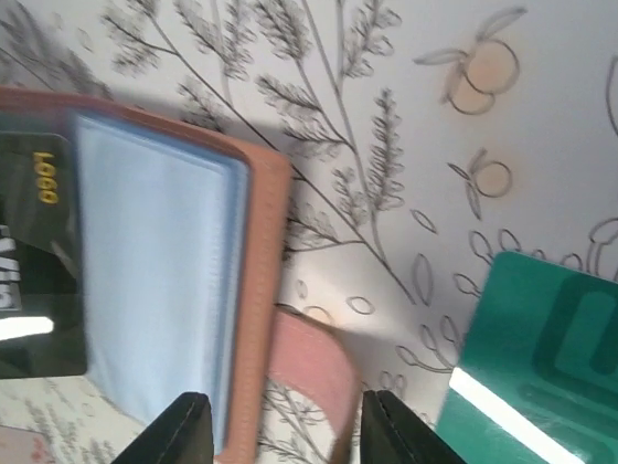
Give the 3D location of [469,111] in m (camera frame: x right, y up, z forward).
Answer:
(0.030, 0.023, 0.092)

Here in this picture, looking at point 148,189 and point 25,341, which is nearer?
point 148,189

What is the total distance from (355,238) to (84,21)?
0.10 meters

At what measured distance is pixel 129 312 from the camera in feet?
0.46

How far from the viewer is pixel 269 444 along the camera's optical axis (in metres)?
0.14

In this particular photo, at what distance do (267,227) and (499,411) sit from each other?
66mm

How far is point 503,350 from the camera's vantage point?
0.327 ft

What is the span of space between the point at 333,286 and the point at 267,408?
48 mm

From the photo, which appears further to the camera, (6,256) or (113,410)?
(113,410)

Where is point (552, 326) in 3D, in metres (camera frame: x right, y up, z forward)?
(0.047, -0.018, 0.094)

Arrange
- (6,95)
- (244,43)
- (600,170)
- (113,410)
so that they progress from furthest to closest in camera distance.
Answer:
(113,410) → (6,95) → (244,43) → (600,170)

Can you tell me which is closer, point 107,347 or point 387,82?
point 387,82

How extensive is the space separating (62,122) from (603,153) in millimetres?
132

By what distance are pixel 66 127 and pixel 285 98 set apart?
6.8cm

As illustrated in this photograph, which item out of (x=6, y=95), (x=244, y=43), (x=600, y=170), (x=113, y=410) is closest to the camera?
(x=600, y=170)

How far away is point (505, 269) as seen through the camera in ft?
0.31

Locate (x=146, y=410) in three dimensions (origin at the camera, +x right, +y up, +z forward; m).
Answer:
(-0.053, -0.058, 0.149)

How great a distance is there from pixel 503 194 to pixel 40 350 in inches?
5.91

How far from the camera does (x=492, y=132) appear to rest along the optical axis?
9.1cm

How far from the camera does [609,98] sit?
0.08m

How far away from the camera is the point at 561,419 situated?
0.10 meters

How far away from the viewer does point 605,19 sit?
7.9 cm

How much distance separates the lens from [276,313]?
0.13 m
